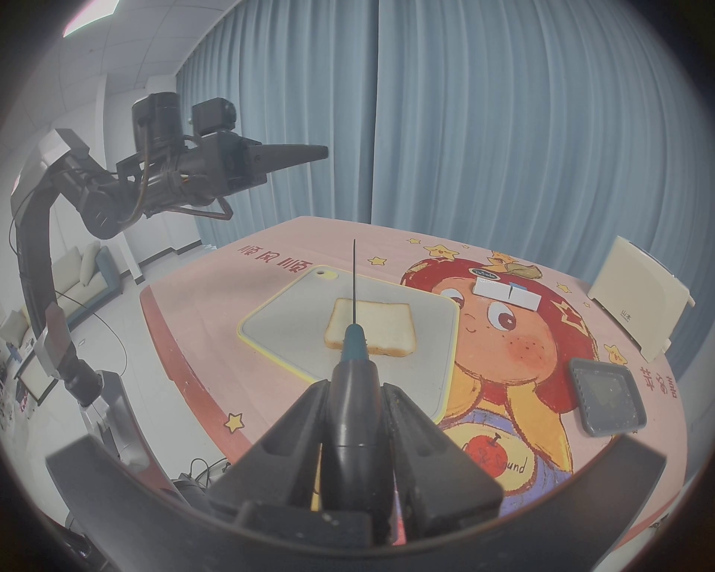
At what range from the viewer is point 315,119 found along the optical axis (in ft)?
3.021

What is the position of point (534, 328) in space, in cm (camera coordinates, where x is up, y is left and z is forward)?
(-6.1, -25.7, 21.6)

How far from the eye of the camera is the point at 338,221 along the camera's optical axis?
608 millimetres

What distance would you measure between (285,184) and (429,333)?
4.858 feet

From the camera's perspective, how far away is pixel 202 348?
190mm

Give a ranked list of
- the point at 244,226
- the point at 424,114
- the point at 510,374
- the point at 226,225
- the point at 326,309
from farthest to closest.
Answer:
the point at 226,225, the point at 244,226, the point at 424,114, the point at 326,309, the point at 510,374

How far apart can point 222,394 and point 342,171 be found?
1.151 m

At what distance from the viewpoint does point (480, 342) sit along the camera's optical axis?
0.206 meters

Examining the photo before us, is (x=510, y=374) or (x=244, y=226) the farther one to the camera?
(x=244, y=226)

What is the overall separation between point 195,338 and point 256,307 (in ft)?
0.310

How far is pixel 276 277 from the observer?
12.75 inches

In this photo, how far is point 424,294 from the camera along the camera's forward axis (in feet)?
0.921

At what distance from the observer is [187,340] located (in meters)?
0.197

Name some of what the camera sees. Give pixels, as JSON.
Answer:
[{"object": "dark square plate", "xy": [607, 396]}]

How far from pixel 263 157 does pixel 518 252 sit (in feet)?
3.519

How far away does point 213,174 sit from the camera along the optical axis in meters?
0.110

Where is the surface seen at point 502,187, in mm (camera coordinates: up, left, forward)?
(436, -643, 672)

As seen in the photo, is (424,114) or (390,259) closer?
(390,259)
